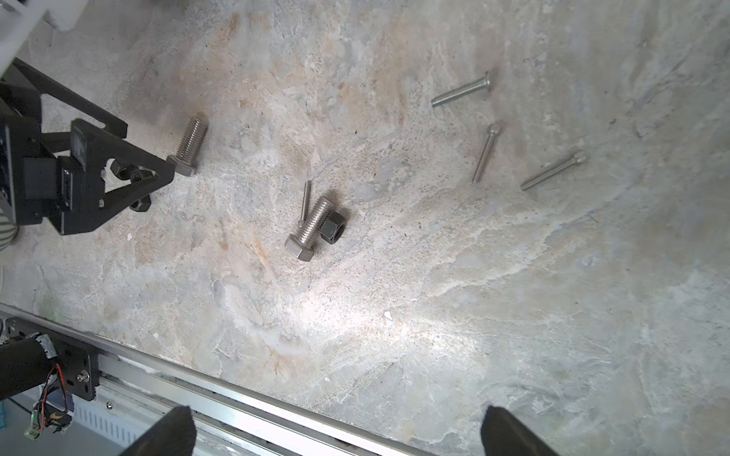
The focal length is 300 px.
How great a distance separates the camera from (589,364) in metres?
0.200

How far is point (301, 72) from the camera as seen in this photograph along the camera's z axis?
0.247 metres

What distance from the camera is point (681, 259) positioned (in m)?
0.187

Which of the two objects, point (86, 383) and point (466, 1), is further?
point (86, 383)

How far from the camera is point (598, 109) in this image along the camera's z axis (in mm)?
195

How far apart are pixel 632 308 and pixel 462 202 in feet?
0.378

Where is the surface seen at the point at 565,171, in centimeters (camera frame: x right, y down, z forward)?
(12.3, -3.2, 20.1)

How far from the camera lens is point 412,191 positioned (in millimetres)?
227

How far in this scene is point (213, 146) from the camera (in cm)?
27.7

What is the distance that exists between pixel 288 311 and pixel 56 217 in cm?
18.0

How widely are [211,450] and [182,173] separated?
0.278 meters

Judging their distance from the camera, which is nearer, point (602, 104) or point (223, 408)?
point (602, 104)

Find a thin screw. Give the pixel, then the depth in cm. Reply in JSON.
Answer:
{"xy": [305, 202], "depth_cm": 24.7}

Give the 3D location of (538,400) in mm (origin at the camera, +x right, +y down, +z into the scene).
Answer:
(119, 113, 209)

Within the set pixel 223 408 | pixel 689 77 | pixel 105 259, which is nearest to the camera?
pixel 689 77

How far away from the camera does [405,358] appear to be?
0.767 feet

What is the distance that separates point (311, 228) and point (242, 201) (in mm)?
83

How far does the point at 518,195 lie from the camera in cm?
20.8
